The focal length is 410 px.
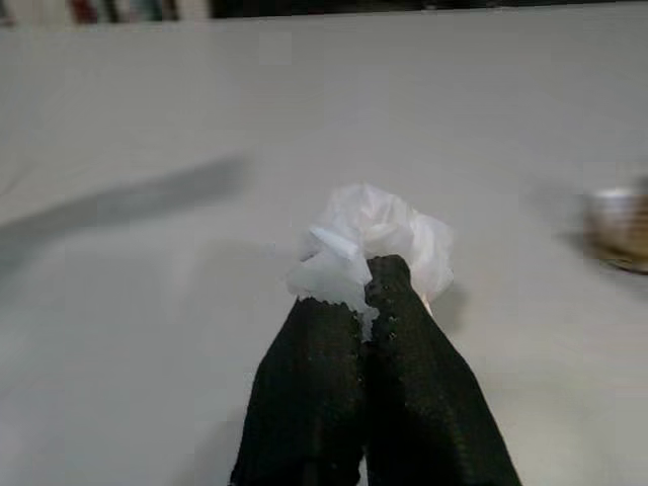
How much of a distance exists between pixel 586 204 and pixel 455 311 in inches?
4.22

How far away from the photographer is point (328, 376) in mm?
60

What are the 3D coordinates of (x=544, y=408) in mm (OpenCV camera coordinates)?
(64, 50, 121)

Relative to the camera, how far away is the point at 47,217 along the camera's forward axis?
0.202 m

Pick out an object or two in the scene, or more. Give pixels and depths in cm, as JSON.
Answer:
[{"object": "crumpled white tissue", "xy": [374, 238], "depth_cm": 10.1}]

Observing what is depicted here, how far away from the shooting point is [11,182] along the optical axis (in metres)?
0.228

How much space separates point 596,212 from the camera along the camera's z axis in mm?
196

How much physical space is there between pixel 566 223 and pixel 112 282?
7.94 inches

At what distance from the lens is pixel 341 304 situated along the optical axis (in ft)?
0.239

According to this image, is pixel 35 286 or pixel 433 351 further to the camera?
pixel 35 286

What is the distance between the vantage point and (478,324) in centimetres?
14.4

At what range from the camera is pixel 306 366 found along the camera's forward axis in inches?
2.41

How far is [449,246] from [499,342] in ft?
0.139

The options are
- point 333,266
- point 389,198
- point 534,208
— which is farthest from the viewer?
point 534,208

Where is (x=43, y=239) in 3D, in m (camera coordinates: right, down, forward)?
(-0.131, -0.001, 0.189)

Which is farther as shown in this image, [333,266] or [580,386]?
[580,386]

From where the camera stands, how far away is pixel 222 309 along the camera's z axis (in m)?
0.154
